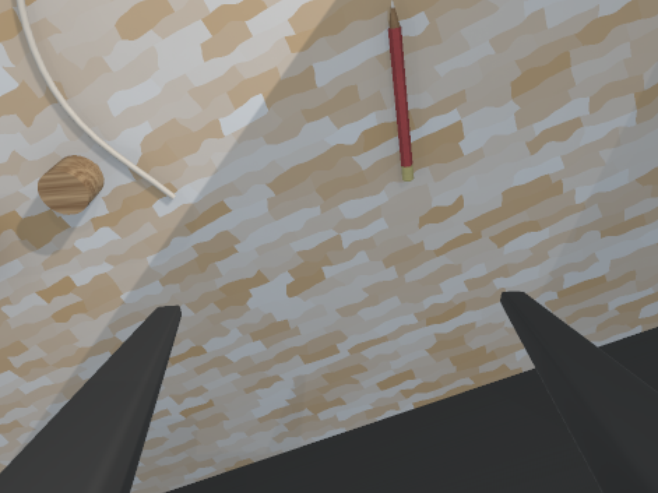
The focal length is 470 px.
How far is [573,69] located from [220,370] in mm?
360

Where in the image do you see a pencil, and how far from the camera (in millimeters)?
[400, 95], 286 millimeters

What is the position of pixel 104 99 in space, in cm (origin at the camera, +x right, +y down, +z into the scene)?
(-14.1, -9.2, 29.0)

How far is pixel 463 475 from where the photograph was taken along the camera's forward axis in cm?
52.8

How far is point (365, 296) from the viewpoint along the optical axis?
382 millimetres

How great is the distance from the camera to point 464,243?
14.03 inches

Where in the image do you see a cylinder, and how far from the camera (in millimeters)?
(70, 185), 293 millimeters

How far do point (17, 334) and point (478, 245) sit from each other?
38.4 centimetres

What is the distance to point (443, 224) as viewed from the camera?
0.346m

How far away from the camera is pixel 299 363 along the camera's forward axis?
0.422 meters

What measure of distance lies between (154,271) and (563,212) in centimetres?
31.1

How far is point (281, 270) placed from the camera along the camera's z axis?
1.199 ft

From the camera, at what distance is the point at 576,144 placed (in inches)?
12.39

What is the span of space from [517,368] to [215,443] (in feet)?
0.994

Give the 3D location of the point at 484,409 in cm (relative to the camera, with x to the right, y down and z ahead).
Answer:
(18.7, 19.7, 57.5)

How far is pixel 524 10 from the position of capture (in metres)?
0.268
